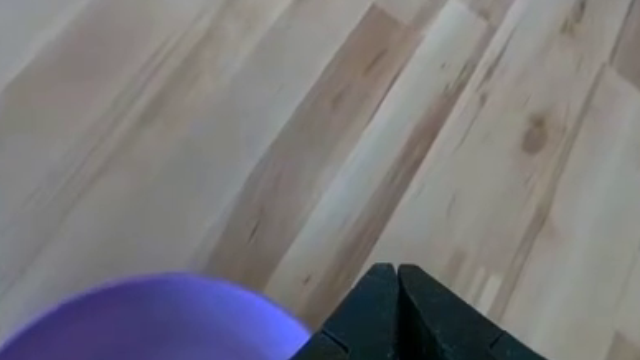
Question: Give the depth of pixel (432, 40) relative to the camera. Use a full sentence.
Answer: From where the picture was taken, pixel (432, 40) is about 384 mm away.

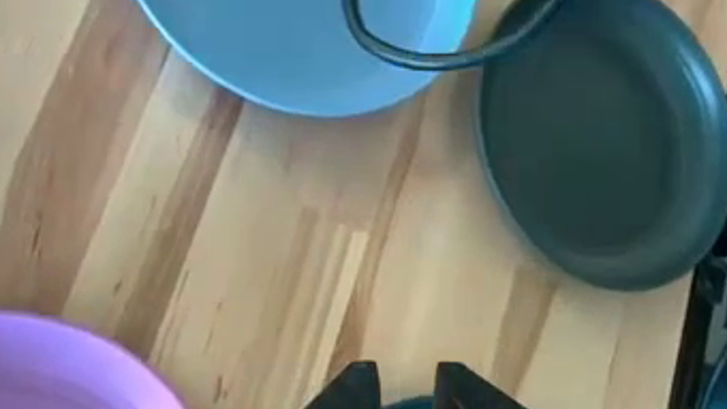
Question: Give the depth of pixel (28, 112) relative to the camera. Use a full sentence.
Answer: From where the picture was taken, pixel (28, 112) is about 328 mm away.

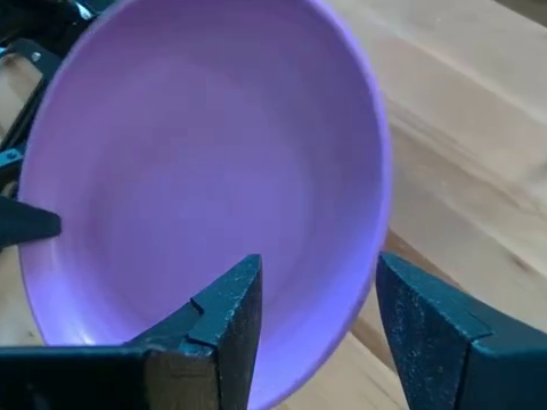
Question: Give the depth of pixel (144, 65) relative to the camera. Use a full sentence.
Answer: From where the picture was taken, pixel (144, 65) is about 186 mm away.

